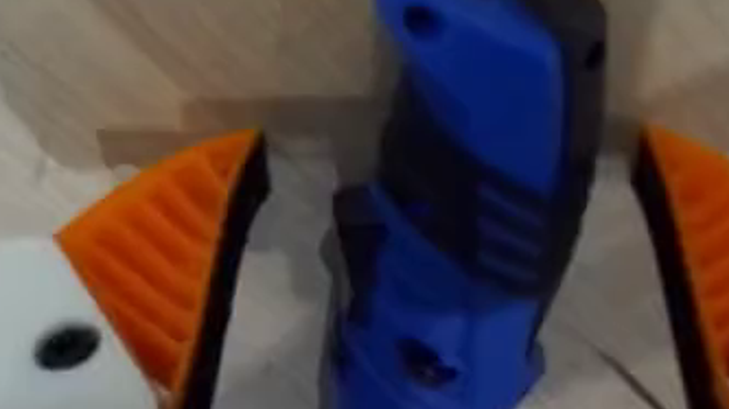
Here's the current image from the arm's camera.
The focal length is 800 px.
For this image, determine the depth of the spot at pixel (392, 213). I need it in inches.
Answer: Roughly 7.8 inches from the viewpoint.
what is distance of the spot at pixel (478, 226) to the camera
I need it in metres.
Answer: The camera is 0.199 metres from the spot at pixel (478, 226).
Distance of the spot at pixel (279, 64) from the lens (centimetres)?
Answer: The camera is 19.1 centimetres from the spot at pixel (279, 64).
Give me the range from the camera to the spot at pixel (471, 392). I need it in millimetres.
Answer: I'd estimate 217 millimetres.
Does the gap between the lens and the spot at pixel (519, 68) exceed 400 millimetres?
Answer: No.
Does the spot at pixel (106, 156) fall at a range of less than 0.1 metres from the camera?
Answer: No.
